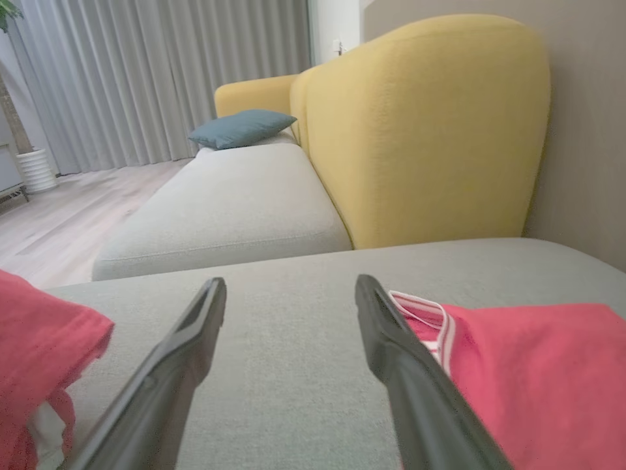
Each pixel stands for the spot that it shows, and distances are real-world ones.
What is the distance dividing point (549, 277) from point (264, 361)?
34.7 cm

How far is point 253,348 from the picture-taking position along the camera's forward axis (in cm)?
29.4

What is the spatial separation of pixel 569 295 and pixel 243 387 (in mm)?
355

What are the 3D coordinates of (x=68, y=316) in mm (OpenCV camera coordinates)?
(-120, 40, 144)

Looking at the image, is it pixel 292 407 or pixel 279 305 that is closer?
pixel 292 407

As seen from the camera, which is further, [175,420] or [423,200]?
[423,200]

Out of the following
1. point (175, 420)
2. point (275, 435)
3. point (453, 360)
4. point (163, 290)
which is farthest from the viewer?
point (163, 290)

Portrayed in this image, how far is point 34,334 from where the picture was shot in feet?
0.428

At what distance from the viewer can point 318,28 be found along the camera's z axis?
9.214 feet

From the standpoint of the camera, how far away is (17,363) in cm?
12.1

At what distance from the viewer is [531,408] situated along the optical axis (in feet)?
0.675

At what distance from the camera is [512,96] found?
20.81 inches

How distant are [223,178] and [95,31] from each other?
331.5 cm

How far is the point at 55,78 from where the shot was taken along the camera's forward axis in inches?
124.85

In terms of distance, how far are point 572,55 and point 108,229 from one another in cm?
199.6

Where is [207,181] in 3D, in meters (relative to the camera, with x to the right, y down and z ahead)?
(-0.329, -0.164, 0.986)

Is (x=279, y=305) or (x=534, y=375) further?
(x=279, y=305)

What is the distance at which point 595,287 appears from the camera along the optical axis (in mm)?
377

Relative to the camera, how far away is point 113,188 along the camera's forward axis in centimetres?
264.1

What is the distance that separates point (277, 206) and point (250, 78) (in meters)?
3.183

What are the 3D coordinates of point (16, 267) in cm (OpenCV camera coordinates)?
(-141.9, 15.2, 138.7)

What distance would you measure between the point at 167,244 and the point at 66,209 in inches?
85.79

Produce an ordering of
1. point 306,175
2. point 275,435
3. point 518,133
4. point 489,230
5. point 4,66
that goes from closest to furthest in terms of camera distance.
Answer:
point 275,435
point 518,133
point 489,230
point 306,175
point 4,66
